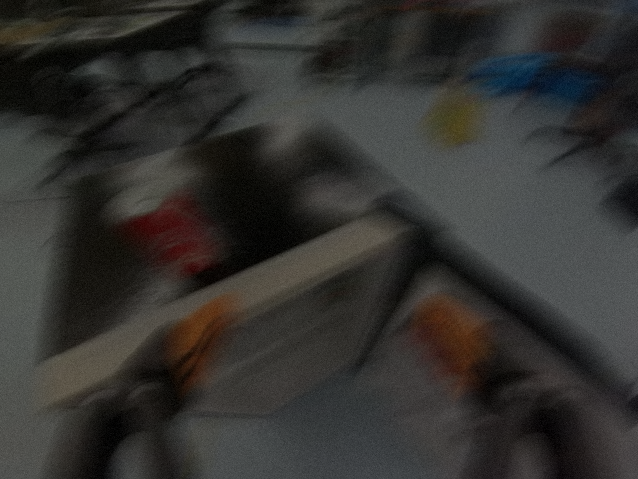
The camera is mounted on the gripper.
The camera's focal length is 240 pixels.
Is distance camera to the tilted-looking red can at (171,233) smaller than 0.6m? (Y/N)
Y
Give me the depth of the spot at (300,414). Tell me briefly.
It's 0.860m away.
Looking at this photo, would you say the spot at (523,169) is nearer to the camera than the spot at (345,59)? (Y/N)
Y
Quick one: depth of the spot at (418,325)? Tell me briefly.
Close to 0.358m.
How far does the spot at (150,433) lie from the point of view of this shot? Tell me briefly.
Roughly 0.086m from the viewpoint.
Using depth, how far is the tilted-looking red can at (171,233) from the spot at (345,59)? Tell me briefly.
roughly 2.916m
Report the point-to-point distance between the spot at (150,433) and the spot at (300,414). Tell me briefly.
roughly 0.940m
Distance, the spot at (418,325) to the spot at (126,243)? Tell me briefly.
0.436m
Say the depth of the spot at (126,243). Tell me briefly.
It's roughly 0.330m from the lens.
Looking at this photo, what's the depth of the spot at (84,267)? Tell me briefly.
Roughly 0.307m from the viewpoint.
